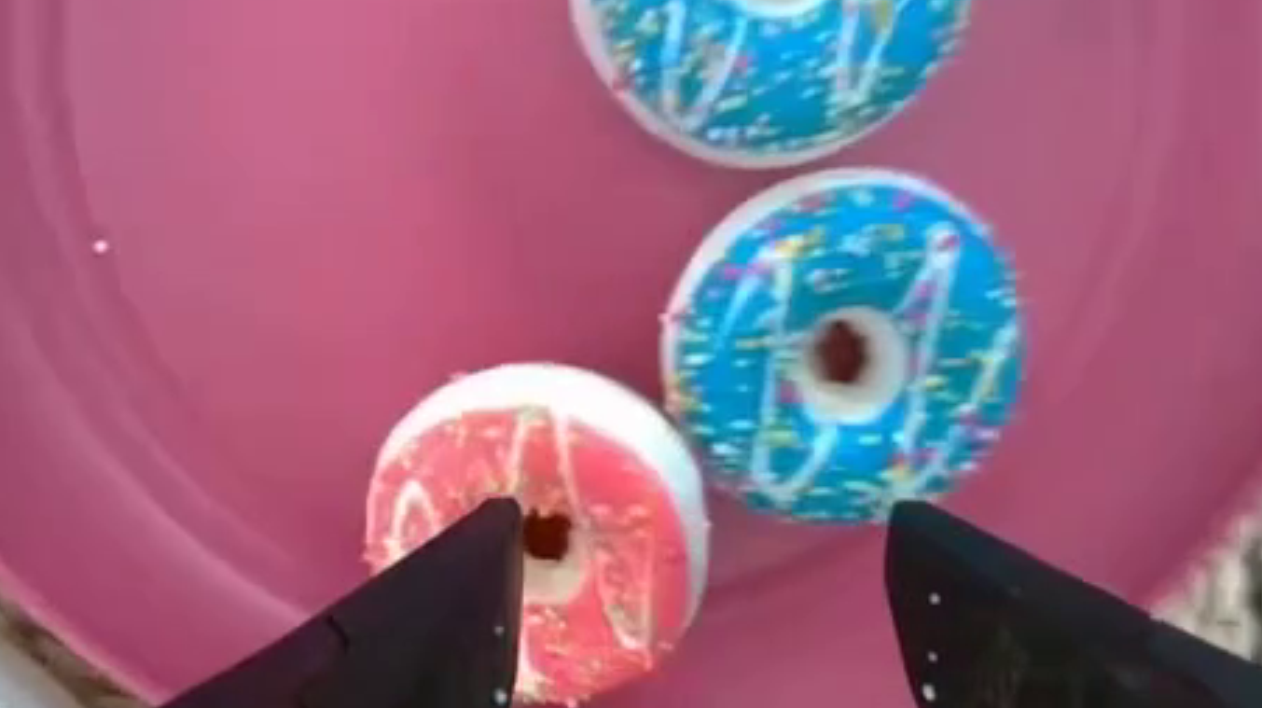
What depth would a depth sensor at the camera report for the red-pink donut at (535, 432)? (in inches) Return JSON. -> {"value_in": 4.5}
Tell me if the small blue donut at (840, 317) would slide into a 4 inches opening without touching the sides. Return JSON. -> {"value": true}
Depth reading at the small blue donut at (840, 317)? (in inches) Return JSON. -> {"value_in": 4.7}
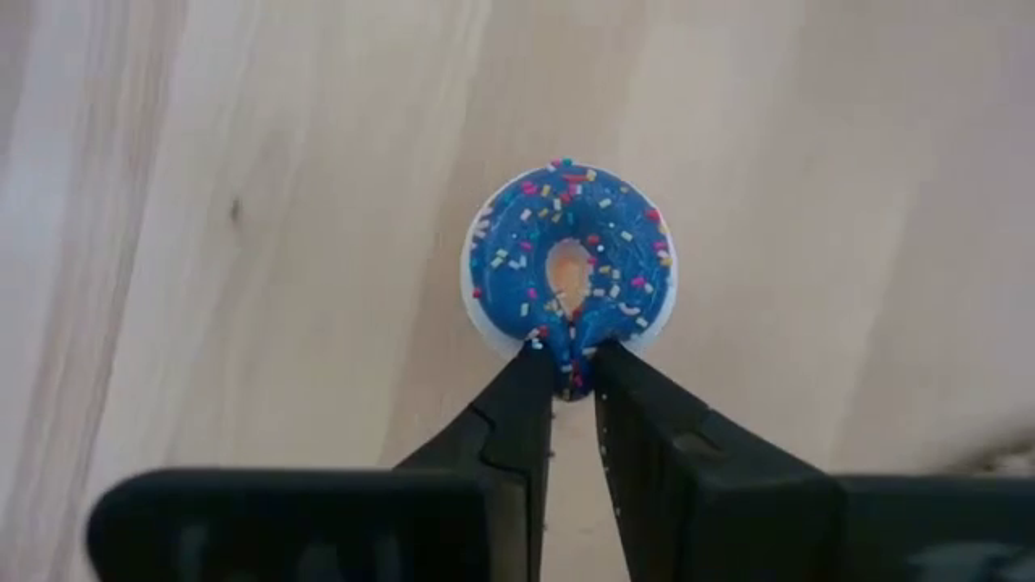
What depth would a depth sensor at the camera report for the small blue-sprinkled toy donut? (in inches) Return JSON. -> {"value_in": 4.2}
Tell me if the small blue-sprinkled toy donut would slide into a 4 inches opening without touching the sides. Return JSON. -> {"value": true}
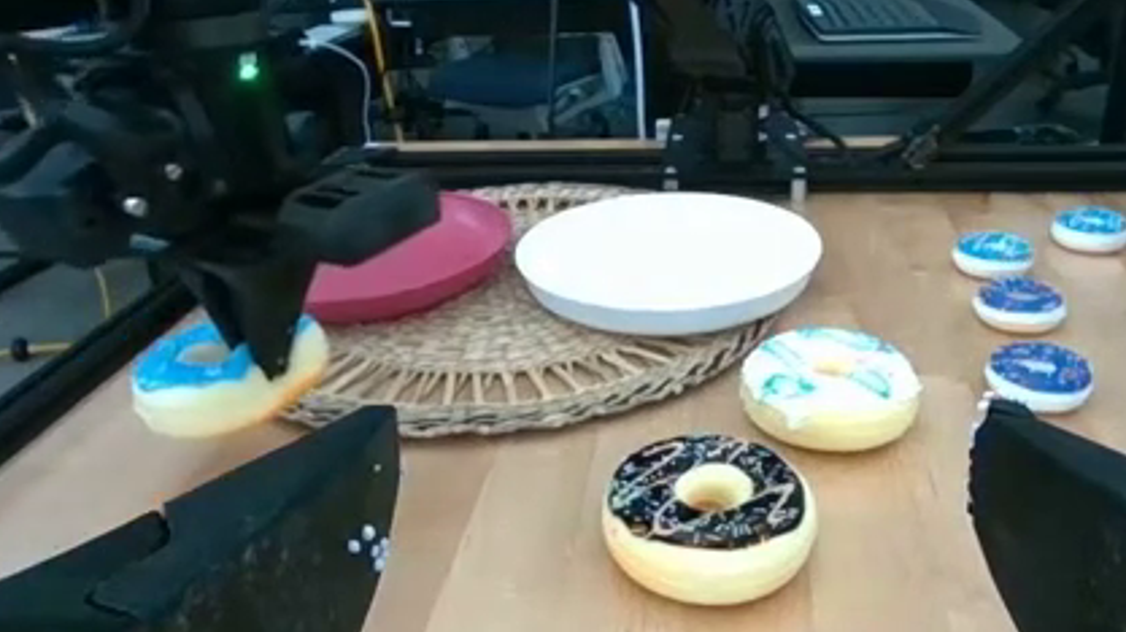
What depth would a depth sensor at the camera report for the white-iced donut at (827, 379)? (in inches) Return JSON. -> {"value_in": 16.1}
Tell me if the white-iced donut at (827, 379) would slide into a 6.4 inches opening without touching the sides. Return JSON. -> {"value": true}
